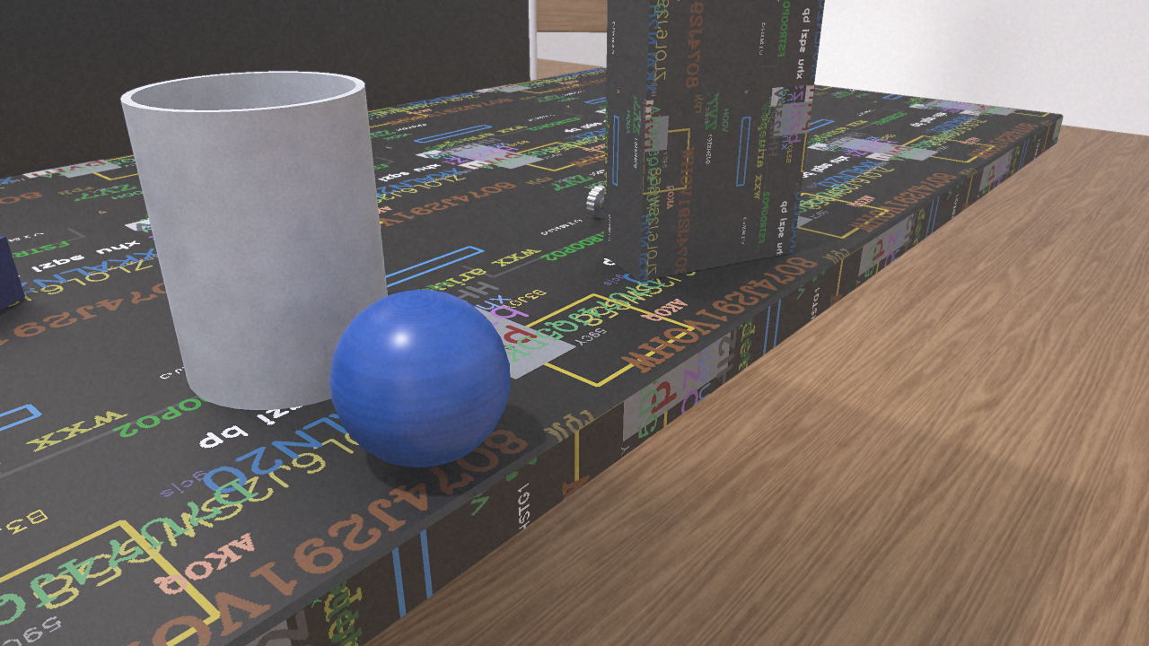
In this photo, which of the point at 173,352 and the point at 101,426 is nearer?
the point at 101,426

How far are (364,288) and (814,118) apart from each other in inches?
22.50

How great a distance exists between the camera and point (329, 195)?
10.99 inches

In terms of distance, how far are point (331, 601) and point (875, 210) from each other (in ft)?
1.351

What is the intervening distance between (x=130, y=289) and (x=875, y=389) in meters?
1.623

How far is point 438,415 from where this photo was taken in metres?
0.237

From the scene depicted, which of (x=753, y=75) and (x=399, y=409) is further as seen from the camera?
(x=753, y=75)

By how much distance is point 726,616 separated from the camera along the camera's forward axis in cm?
118.0

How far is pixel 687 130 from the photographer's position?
383mm

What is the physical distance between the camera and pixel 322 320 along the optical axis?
292mm

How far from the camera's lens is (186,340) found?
0.297m

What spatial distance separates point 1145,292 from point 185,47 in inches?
95.04

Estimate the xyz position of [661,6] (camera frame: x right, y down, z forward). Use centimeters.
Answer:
(3.7, -13.7, 35.2)

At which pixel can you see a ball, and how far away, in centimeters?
(419, 378), 23.5 centimeters

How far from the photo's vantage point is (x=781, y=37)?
1.262 feet

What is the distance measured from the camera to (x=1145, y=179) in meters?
3.236

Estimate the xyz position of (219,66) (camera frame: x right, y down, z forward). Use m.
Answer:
(-0.375, -0.271, 0.863)

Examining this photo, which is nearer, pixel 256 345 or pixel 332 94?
pixel 256 345
